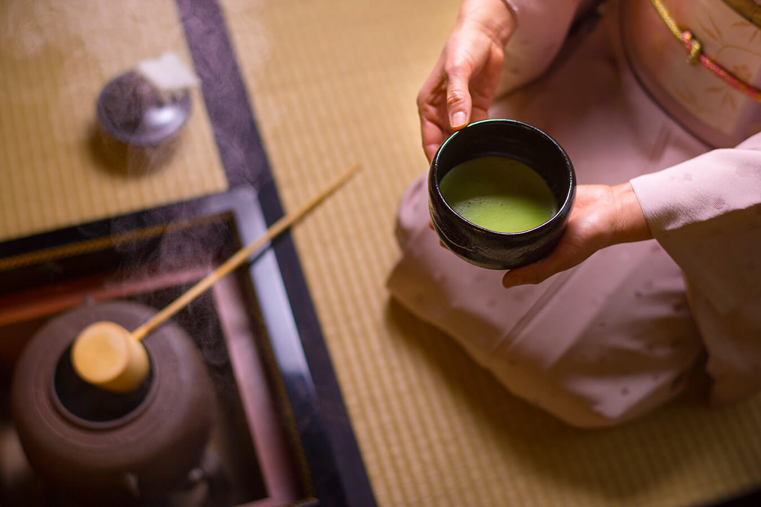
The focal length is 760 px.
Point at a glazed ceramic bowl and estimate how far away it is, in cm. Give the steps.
Pixel: (515, 150)
Opposite edges: (489, 268), (513, 121)
Apparent size = √((513 − 489)² + (268 − 121)²) = 149 px
True size ≈ 10.2 cm
Distance from the camera = focal length × true size ÷ apparent size = 760 × 10.2 ÷ 149 = 52.0 cm
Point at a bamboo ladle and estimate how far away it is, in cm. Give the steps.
Pixel: (126, 350)
Opposite edges: (83, 378), (359, 168)
Apparent size = √((359 − 83)² + (378 − 168)²) = 347 px
True size ≈ 30.1 cm
Distance from the camera = focal length × true size ÷ apparent size = 760 × 30.1 ÷ 347 = 65.9 cm
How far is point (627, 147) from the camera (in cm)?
70.4
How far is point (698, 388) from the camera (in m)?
0.850
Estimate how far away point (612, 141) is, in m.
0.708
